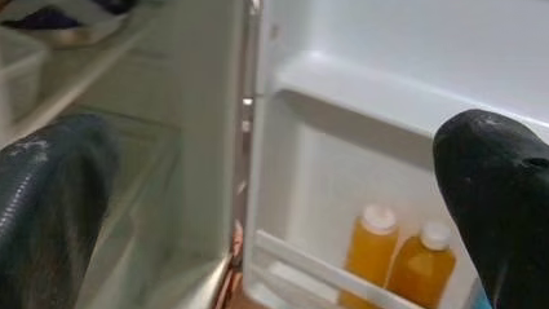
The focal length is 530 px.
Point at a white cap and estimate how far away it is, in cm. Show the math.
Pixel: (379, 221)
Endpoints: (362, 215), (394, 225)
Apparent span = sqrt((394 - 362)^2 + (225 - 215)^2) = 34 px
True span ≈ 3.6 cm
Depth = focal length * true span / apparent span = 530 * 3.6 / 34 = 56.1 cm
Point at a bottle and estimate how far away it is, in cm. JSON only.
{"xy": [425, 261], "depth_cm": 54.8}
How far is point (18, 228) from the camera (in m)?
0.065
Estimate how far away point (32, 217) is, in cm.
6.7
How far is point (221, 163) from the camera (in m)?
0.699
